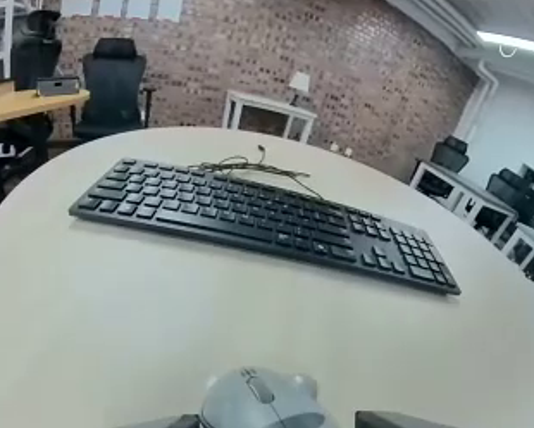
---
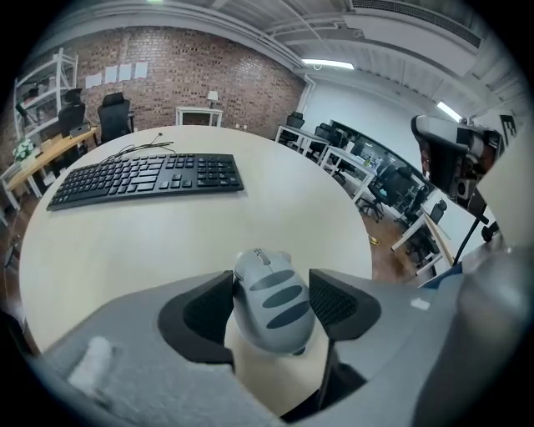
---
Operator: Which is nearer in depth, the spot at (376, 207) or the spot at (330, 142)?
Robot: spot at (376, 207)
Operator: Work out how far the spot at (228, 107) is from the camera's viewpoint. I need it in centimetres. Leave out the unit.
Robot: 235.3
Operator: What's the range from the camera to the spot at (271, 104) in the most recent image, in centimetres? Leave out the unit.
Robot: 290.9
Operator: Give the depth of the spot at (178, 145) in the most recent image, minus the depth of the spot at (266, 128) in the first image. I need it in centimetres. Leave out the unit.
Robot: -277.6
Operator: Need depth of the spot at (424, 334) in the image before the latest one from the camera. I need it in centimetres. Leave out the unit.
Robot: 19.8
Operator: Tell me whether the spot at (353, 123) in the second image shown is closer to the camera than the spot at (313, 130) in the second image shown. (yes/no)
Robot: Yes.
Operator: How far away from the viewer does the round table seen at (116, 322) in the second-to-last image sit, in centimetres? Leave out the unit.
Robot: 14.5
